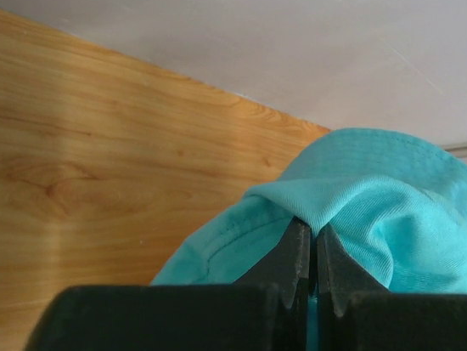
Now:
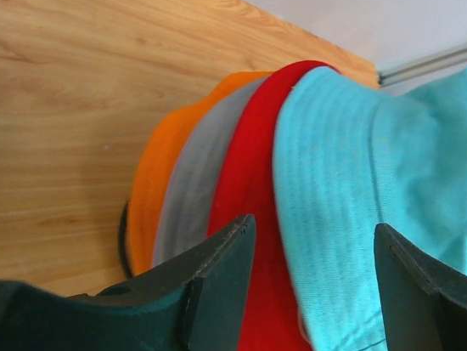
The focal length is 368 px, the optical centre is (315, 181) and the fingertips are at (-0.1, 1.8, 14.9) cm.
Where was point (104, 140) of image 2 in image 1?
[140, 236]
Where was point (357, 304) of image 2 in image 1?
out of view
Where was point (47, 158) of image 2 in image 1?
[97, 253]
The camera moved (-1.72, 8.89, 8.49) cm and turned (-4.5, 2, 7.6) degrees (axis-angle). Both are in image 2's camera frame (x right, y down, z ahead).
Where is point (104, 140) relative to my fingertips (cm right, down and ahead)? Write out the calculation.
Same point in image 1: (140, 236)
Lens distortion: small
Corrected for the turn = (140, 236) rotated by (4.5, -2, -7.6) degrees = (133, 231)
Disparity in y = 231 − 140 = 91 px
Pixels from centre = 231 − 181 = 50 px
Depth = (focal length × move down − pixels from centre × move ahead) / disparity = (368 × 8.89 − 50 × 8.49) / 91 = (3271.52 − 424.5) / 91 = 2847.02 / 91 = 31.3 cm
Right of the camera ≈ -18.2 cm
Down from the camera ≈ -3.5 cm
From the fingertips = (right, down, depth) − fingertips = (-18.2, -3.5, 31.3) − (-0.1, 1.8, 14.9) = (-18.1, -5.3, 16.4) cm
Between the fingers? no
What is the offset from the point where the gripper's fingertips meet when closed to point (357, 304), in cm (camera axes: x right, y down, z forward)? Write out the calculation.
Same point in image 1: out of view, so can't triangulate
Estimated depth ≈ 17.0 cm
Right of the camera = (x − centre x) × depth / focal length = (357 − 315) × 17.0 / 368 = 1.9 cm
Down from the camera = (y − centre y) × depth / focal length = (304 − 181) × 17.0 / 368 = 5.7 cm
From the fingertips = (right, down, depth) − fingertips = (1.9, 5.7, 17.0) − (-0.1, 1.8, 14.9) = (2.0, 3.9, 2.1) cm
Between the fingers? no
